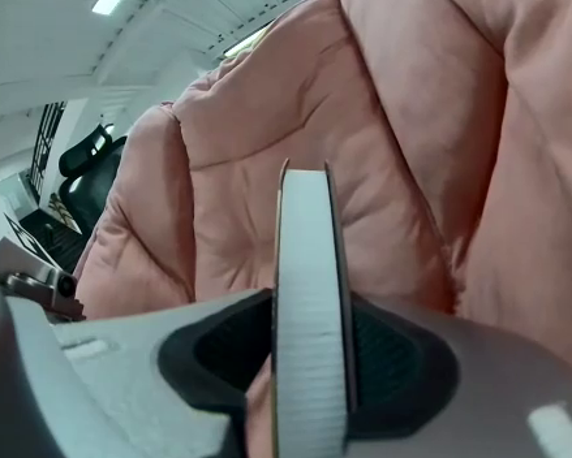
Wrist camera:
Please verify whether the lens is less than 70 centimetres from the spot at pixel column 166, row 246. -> yep
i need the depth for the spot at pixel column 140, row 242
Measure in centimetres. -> Approximately 32.4 centimetres.
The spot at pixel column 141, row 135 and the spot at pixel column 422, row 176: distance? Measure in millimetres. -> Approximately 498 millimetres.
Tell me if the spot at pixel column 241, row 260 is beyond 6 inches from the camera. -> yep
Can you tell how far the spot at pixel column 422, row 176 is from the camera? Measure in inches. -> Close to 5.2 inches.
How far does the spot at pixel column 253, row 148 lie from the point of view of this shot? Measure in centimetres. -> Looks like 27.9 centimetres.
